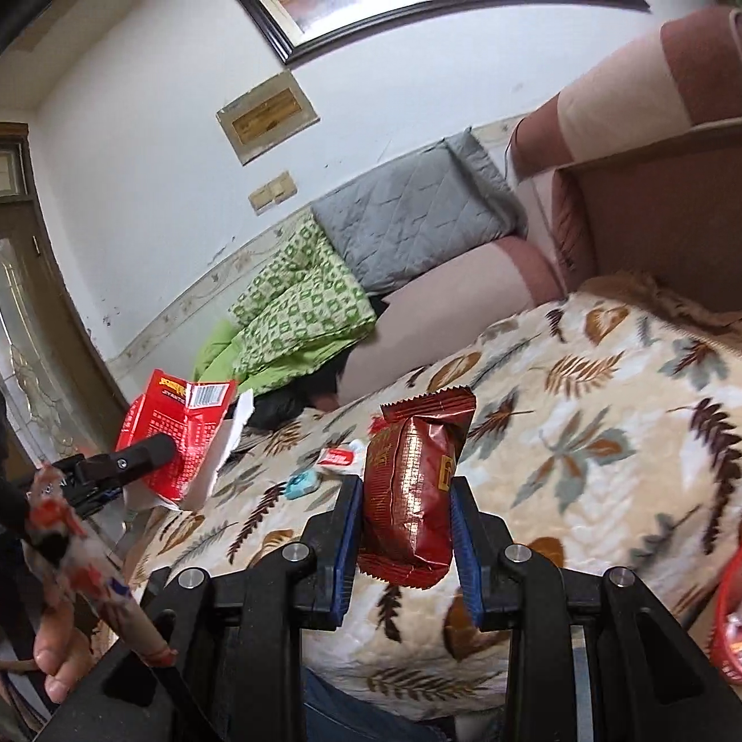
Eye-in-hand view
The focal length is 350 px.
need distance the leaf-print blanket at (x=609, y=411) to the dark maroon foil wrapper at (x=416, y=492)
Approximately 41.1 centimeters.

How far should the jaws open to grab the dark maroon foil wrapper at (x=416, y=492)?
Approximately 2.9 centimeters.

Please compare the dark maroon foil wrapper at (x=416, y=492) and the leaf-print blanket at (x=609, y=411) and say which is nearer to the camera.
The dark maroon foil wrapper.

